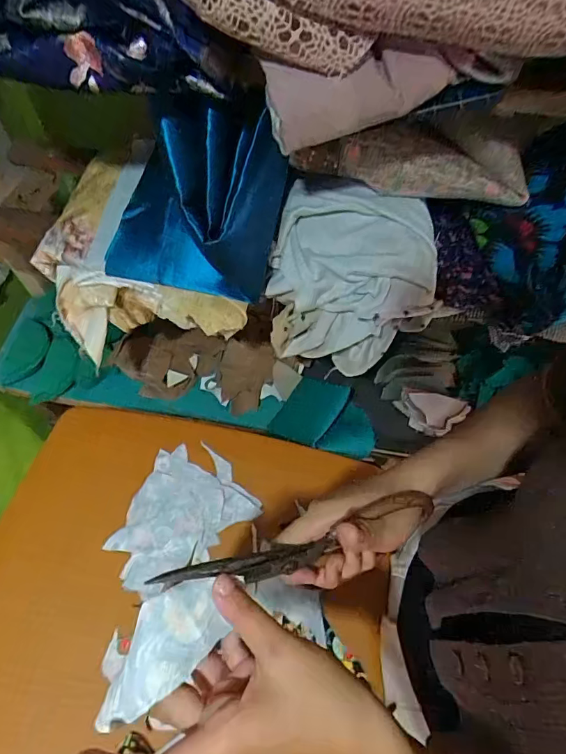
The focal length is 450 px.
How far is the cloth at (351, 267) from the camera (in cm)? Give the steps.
Opposite edges: (351, 184), (351, 377)
True size ≈ 22.8 cm
Apparent size = 377 - 184 = 193 px
Distance from the camera = focal length · true size / apparent size = 450 · 22.8 / 193 = 53.2 cm
